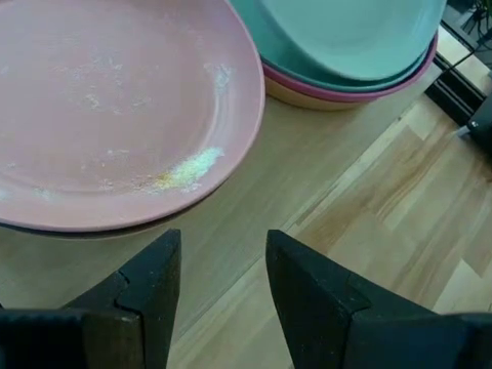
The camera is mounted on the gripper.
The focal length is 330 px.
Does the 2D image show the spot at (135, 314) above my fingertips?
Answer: No
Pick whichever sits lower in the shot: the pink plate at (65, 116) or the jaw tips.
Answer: The jaw tips
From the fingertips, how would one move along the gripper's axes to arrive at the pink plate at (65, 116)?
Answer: Left: 8.0 centimetres; up: 3.2 centimetres; forward: 7.8 centimetres
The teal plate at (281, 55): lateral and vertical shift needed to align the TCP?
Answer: Right: 4.9 centimetres; up: 6.3 centimetres
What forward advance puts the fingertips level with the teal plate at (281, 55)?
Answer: About 15.9 centimetres
